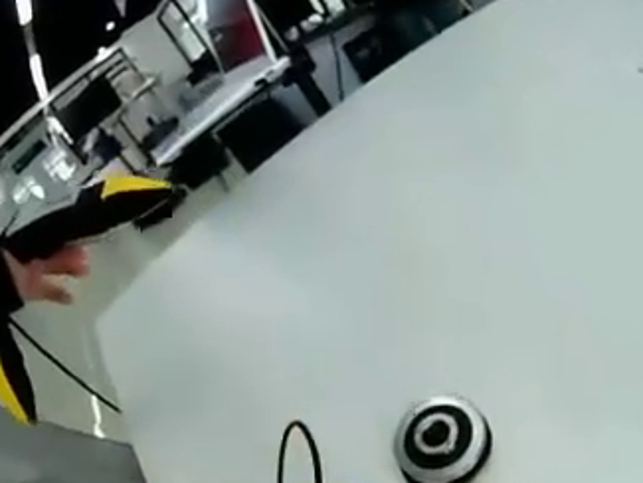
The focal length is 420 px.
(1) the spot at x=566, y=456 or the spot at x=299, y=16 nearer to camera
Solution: spot at x=566, y=456
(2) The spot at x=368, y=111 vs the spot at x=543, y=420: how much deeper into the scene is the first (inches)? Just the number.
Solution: 17
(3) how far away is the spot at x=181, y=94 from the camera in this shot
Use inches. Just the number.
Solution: 183
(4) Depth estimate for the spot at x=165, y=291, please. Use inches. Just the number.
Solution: 18
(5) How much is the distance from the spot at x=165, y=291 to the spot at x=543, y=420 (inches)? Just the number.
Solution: 16
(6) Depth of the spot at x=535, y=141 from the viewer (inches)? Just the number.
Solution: 13
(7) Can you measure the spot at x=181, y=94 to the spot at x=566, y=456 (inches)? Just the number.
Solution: 205
